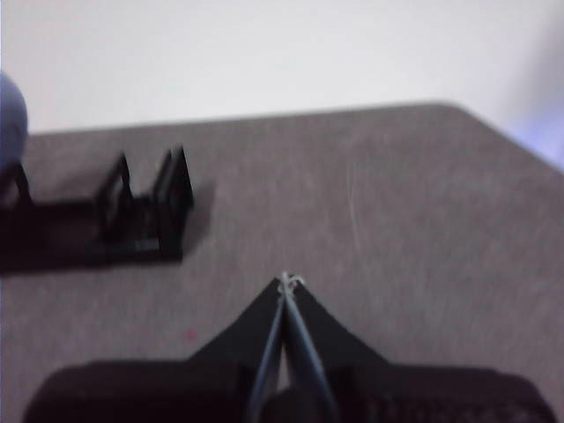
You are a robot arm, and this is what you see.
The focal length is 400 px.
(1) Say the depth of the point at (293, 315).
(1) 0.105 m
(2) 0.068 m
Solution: (1) 0.105 m
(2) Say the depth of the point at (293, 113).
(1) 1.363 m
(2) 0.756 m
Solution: (2) 0.756 m
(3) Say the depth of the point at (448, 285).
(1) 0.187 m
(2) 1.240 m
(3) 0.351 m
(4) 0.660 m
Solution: (3) 0.351 m
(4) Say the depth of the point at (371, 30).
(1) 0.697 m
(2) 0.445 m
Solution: (1) 0.697 m
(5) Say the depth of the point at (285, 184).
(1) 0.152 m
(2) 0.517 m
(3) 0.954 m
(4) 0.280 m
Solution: (2) 0.517 m
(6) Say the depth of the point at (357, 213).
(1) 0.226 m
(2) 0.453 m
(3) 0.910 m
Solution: (2) 0.453 m
